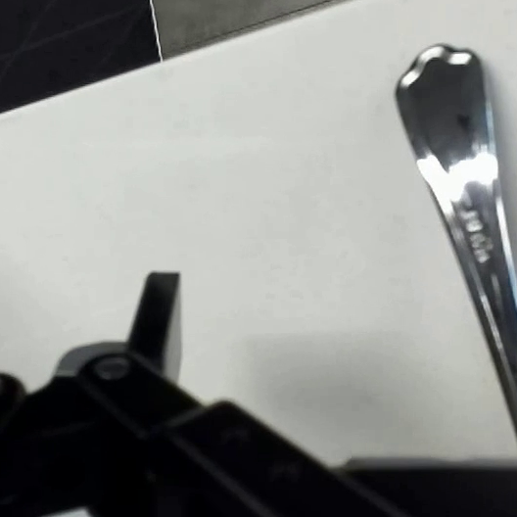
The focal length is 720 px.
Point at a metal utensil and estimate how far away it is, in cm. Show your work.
Position in the image: (486, 256)
Opposite edges: (431, 46), (512, 424)
Apparent size = sqrt((512 - 431)^2 + (424 - 46)^2) = 387 px
True size ≈ 8.6 cm
Distance = focal length * true size / apparent size = 720 * 8.6 / 387 = 16.0 cm
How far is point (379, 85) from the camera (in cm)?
17.2
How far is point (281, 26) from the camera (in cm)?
18.3
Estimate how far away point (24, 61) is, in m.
1.499
